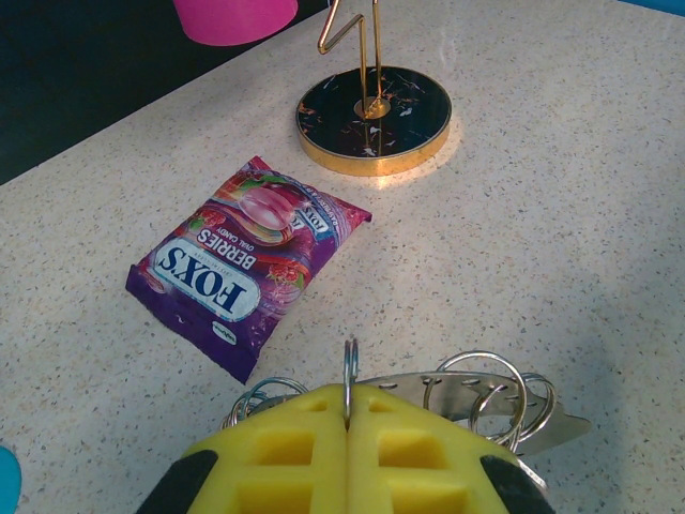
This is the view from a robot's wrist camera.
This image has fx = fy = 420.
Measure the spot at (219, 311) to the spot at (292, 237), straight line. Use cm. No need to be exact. The actual distance between the spot at (219, 311) and the spot at (292, 237) is close to 8 cm.
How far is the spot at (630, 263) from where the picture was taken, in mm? From the lens, the spot at (630, 263) is about 308 mm away.
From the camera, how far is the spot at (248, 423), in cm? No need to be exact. In camera coordinates, the spot at (248, 423) has a depth of 7 cm.
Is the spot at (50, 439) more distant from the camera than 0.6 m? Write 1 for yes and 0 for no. 0
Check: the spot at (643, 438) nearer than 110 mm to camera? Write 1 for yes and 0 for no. 0
